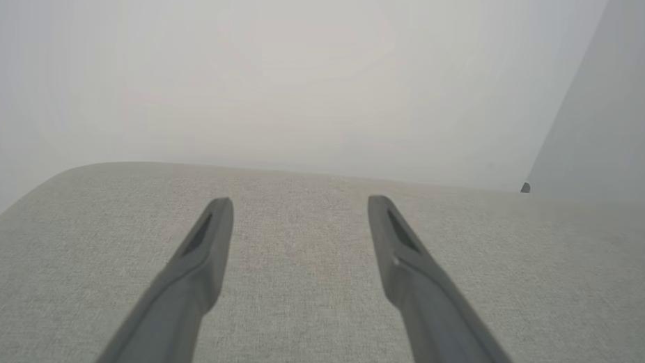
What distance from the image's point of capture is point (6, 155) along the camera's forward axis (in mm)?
706

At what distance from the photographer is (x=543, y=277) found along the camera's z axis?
1.136 ft

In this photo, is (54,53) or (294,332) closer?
(294,332)

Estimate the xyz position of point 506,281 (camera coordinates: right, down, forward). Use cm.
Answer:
(17.1, 9.3, 33.4)

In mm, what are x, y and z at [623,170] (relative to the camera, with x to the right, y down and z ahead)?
(560, -21, 641)

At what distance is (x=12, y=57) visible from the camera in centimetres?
59.7

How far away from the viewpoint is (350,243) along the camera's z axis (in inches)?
14.07

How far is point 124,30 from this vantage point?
1.925 feet

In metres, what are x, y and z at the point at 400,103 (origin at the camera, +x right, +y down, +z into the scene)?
(0.162, -0.163, 0.701)

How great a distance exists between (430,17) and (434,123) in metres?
0.22

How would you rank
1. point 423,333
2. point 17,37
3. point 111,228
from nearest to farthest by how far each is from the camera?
point 423,333 < point 111,228 < point 17,37

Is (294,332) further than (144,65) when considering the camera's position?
No

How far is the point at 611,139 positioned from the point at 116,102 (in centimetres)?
97.7

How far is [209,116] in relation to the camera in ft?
2.25

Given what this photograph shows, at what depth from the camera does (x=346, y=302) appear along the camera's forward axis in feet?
0.96

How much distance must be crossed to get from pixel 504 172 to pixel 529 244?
471mm

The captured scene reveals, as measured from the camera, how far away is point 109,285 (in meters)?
0.28

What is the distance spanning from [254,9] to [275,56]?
9.2 centimetres

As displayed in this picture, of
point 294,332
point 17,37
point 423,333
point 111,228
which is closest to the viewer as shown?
point 423,333

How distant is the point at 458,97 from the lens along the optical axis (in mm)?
702

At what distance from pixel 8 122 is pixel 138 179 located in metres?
0.50

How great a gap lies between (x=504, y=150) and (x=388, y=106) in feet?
0.97

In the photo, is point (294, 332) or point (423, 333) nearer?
point (423, 333)
